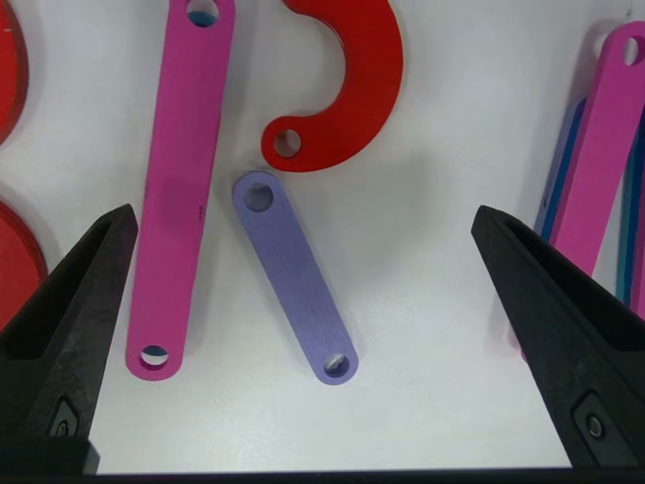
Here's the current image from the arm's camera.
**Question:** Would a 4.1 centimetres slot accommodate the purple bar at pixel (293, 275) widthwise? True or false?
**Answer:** True

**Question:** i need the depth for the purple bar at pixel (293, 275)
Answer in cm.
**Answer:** 15.4 centimetres

